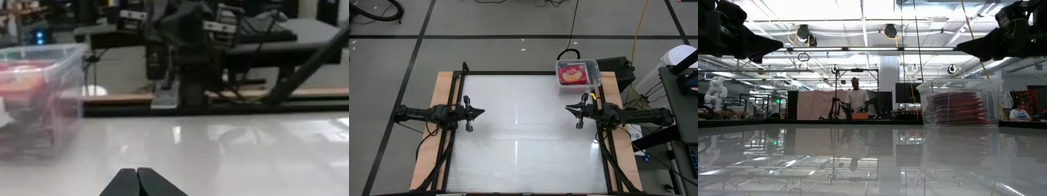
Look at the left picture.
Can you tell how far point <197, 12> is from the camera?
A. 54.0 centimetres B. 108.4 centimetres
A
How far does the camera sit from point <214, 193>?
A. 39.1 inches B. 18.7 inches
B
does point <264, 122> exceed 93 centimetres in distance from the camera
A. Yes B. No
B
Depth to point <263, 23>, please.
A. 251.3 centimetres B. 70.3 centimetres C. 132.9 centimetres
C
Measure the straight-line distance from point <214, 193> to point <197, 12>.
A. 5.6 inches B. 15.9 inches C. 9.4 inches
C
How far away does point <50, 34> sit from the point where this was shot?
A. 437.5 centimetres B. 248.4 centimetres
A
